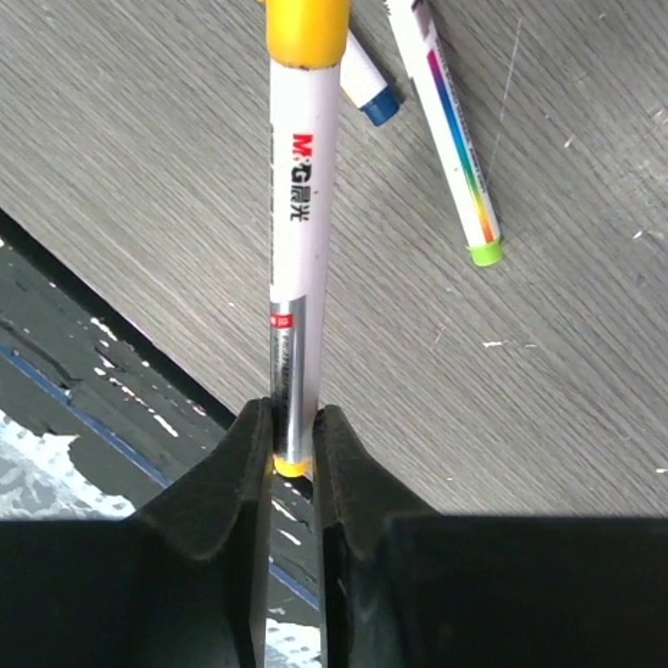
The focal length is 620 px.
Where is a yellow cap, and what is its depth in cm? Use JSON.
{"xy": [309, 17], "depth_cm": 7.8}
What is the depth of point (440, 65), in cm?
16.2
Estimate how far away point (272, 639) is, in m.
0.381
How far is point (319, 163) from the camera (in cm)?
9.4
